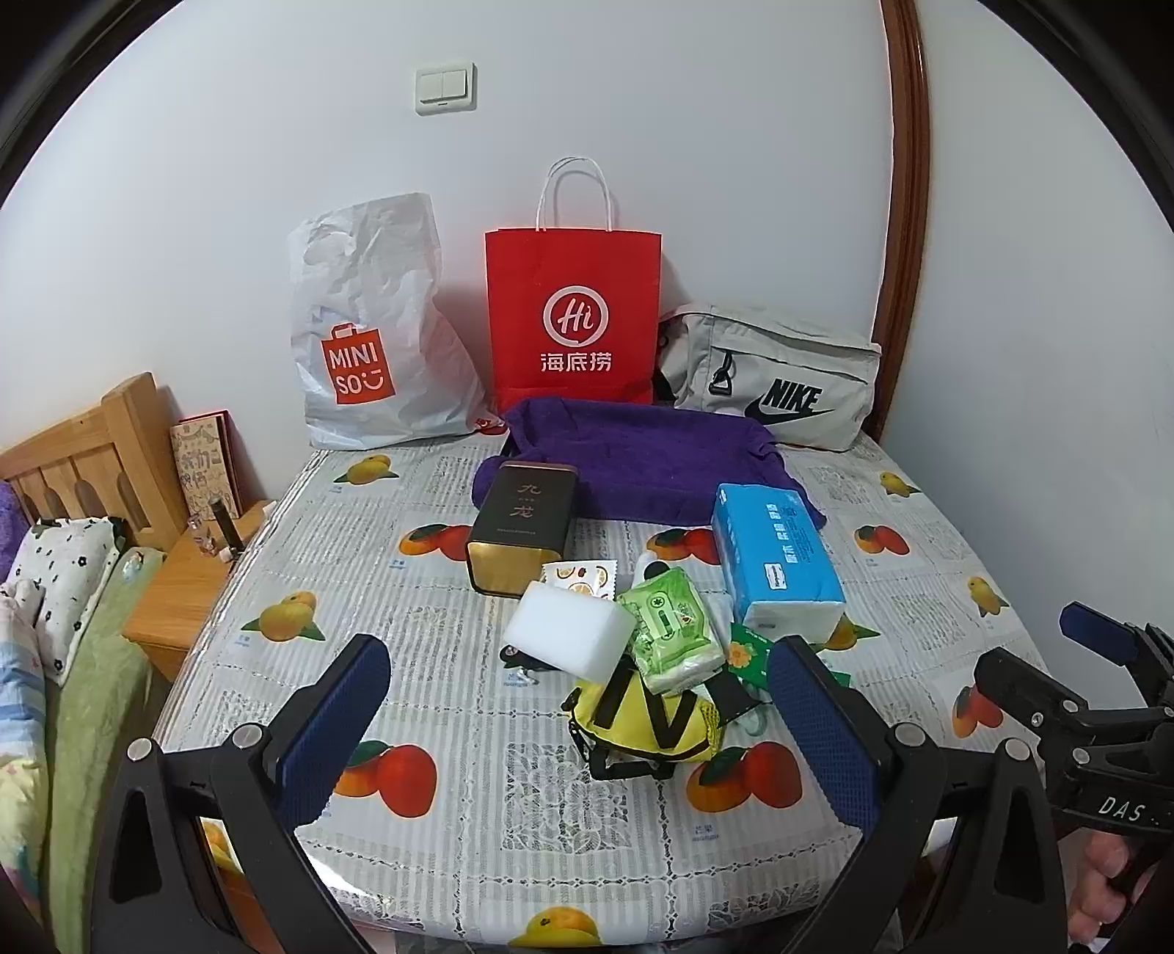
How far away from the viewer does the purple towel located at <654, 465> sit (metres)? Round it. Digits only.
0.55
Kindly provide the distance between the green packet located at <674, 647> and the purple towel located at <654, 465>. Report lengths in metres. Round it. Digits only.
0.32
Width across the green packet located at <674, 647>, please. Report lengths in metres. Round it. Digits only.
0.05
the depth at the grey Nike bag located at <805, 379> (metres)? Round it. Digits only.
0.57
